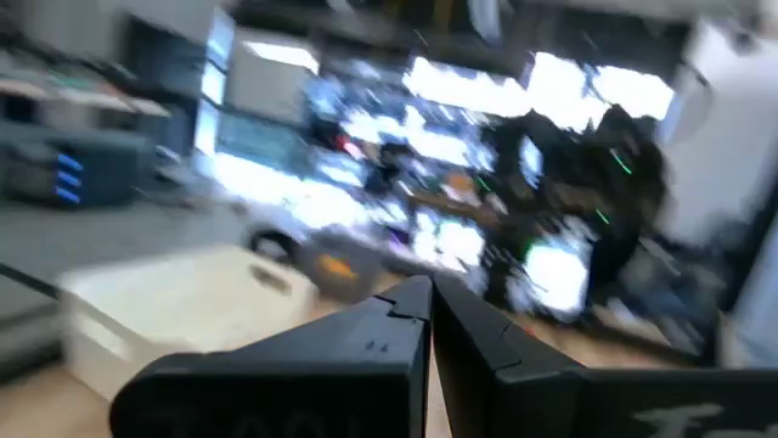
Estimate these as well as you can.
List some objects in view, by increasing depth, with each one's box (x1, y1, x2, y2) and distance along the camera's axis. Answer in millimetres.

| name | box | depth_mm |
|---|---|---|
| white plastic bin | [61, 247, 317, 400] | 305 |
| gray container | [298, 230, 383, 303] | 595 |

